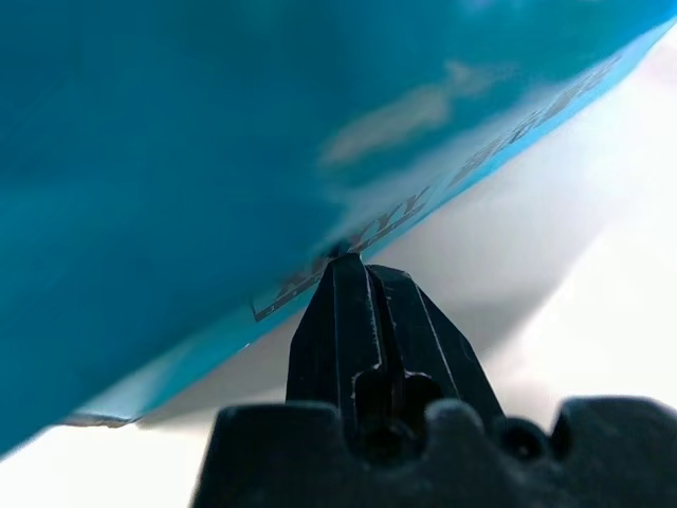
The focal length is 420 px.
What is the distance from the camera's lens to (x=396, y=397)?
2.68 inches

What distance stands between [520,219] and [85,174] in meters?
0.137

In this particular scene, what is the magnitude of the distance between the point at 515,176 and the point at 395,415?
0.119 m

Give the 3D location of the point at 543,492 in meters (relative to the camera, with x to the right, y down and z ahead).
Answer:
(0.025, 0.028, 0.048)

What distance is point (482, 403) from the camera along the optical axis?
0.062 m

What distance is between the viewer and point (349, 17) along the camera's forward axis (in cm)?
7.5

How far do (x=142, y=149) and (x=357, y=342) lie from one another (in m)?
0.049

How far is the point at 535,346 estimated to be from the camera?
0.445ft

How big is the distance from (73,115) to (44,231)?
0.021 meters

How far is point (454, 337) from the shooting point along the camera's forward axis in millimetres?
73

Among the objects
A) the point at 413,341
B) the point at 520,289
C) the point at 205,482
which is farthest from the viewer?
the point at 520,289

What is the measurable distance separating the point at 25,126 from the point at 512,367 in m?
0.137

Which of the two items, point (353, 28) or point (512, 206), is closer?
point (353, 28)

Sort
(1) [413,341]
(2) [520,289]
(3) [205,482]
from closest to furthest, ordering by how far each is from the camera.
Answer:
(3) [205,482] → (1) [413,341] → (2) [520,289]

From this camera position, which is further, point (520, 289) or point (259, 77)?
point (520, 289)

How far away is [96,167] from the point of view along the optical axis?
69 mm

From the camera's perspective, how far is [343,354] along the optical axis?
66 mm

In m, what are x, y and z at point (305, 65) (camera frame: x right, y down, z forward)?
(-0.005, -0.035, 0.077)

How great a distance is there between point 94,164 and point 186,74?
0.021 meters

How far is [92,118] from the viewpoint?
6.5cm

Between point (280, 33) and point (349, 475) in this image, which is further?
point (280, 33)

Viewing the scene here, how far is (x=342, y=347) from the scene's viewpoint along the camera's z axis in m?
0.067

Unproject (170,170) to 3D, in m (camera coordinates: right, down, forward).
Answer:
(-0.030, -0.015, 0.076)
